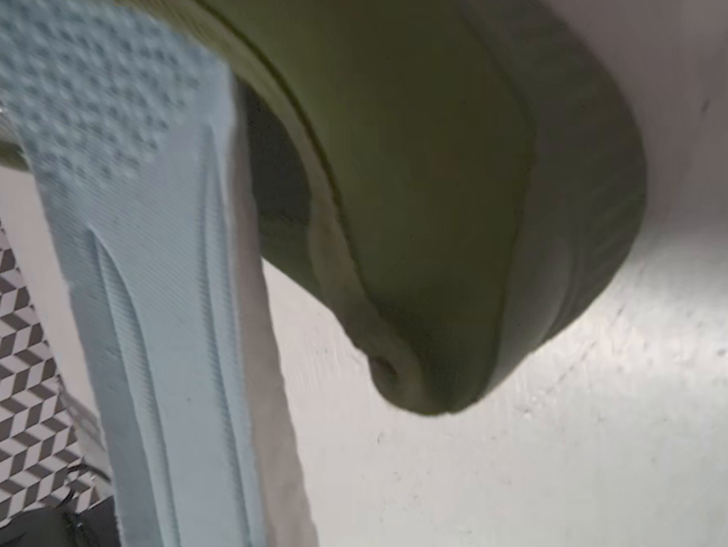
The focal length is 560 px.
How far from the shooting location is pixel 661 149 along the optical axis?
12.0 cm

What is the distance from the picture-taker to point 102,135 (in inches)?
3.56

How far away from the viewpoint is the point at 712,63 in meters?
0.111

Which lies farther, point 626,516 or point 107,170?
point 626,516

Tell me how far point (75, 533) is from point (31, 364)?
1.038ft

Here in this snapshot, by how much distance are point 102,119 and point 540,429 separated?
131mm

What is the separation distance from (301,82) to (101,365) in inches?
2.52

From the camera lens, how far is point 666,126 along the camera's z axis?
118 millimetres

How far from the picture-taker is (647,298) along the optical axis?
0.132 m

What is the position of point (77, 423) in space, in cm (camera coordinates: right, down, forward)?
(-37.8, 18.6, 67.1)

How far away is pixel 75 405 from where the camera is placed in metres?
0.652

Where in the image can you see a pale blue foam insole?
(155,298)

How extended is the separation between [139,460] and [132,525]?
16 mm

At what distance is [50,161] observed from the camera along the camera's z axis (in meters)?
0.096

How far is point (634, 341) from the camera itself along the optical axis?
137 millimetres

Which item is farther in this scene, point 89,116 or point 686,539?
point 686,539

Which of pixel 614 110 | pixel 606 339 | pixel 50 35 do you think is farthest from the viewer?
pixel 606 339

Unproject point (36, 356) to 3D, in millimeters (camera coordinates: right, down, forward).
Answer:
(-450, 107, 690)
